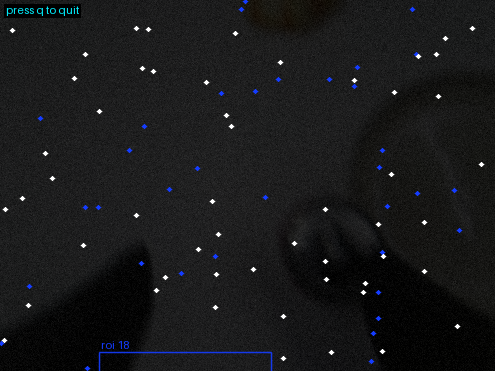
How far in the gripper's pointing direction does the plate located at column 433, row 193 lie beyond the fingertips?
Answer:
About 7.6 inches along the axis.
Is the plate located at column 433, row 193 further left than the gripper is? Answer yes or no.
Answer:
no
